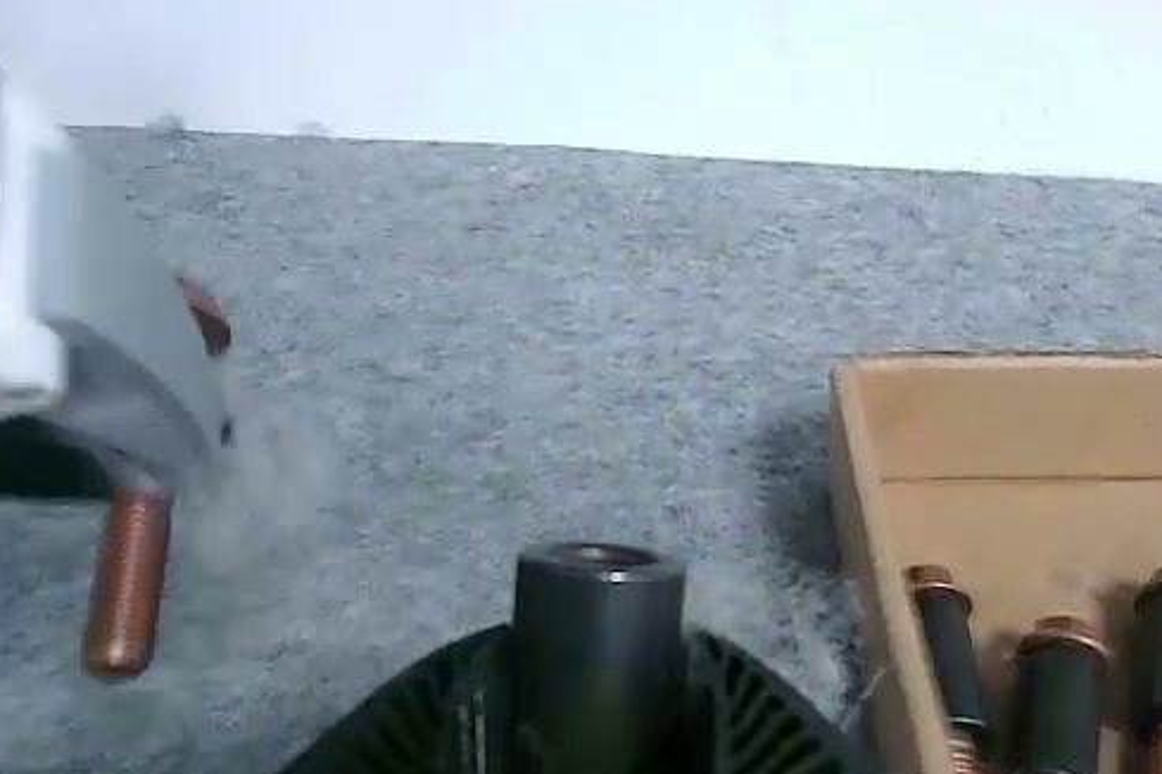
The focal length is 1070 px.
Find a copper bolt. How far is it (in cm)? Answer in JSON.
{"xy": [136, 533], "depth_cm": 15.6}
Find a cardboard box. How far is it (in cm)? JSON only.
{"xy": [1051, 478], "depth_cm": 29.3}
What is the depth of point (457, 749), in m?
0.107
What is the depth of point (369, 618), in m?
0.254
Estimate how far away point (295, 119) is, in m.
0.447
